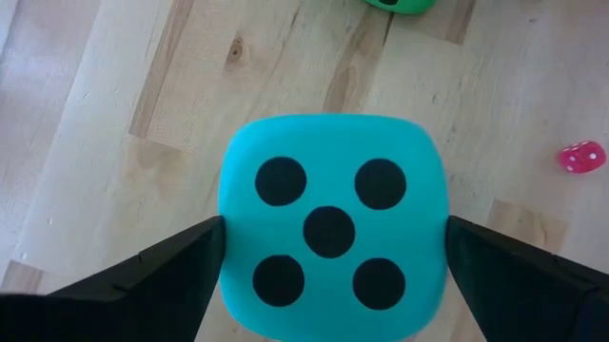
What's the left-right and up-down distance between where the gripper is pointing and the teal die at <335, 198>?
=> Left: 0.1 centimeters, then up: 1.2 centimeters
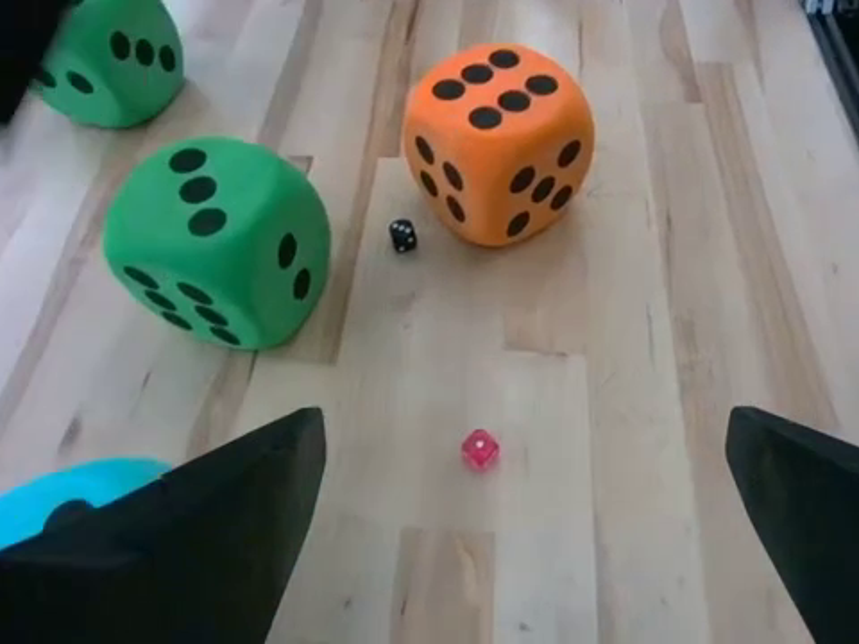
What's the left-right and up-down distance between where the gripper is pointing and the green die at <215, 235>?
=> Left: 12.4 centimeters, then up: 0.7 centimeters
